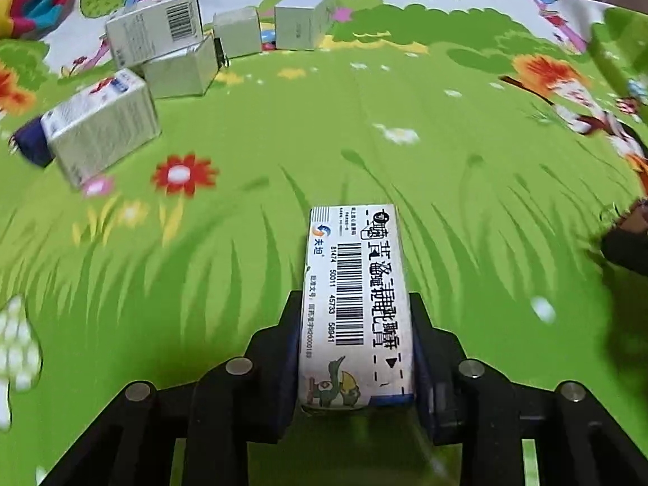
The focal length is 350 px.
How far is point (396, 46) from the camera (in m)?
0.294
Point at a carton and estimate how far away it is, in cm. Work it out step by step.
Position in the image: (356, 306)
Endpoints: (303, 308), (410, 307)
Size in the image = √((410 - 303)² + (308 - 307)²) = 107 px
Real size ≈ 3.3 cm
Depth = focal length · real size / size in the image = 350 · 3.3 / 107 = 10.8 cm
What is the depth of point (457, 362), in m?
0.083
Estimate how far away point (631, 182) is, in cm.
19.8
